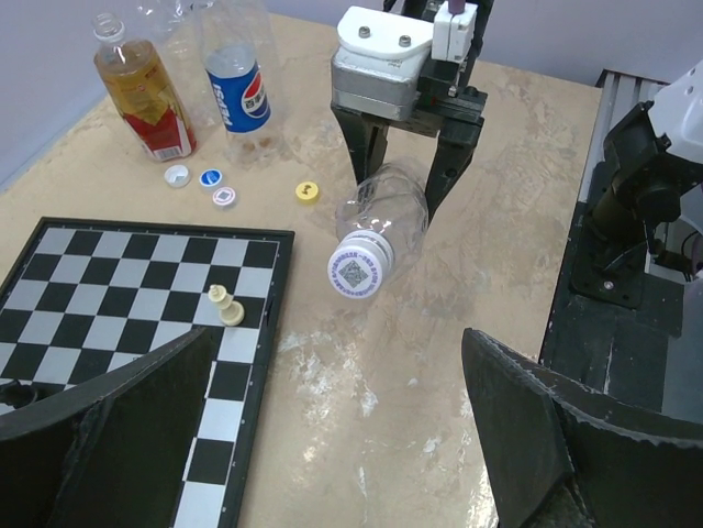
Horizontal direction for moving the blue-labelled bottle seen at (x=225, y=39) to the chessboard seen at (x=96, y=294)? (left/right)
left
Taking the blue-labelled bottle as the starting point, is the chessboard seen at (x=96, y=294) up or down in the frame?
down
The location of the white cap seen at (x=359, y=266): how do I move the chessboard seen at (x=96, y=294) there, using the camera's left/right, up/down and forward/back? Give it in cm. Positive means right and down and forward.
[28.6, -2.9, -24.7]
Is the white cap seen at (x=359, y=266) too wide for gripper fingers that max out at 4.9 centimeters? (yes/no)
no
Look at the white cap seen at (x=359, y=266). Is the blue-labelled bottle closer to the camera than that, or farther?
farther
